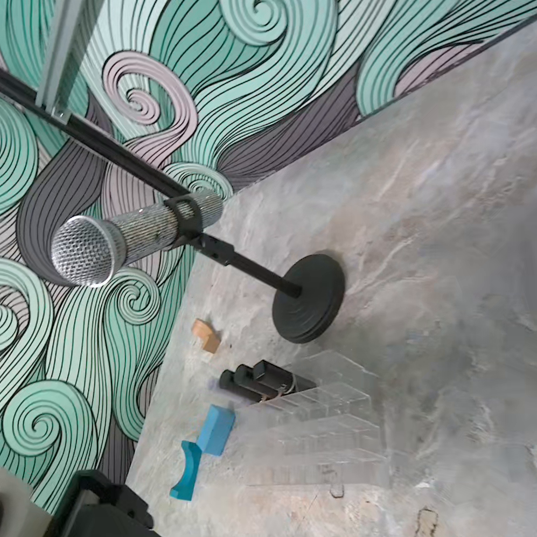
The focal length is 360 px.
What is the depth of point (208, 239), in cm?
36.4
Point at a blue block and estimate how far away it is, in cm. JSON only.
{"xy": [220, 420], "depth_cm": 49.2}
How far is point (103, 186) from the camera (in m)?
0.745
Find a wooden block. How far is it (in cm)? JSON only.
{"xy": [201, 330], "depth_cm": 62.8}
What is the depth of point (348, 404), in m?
0.355
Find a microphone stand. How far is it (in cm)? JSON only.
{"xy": [309, 290], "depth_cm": 42.7}
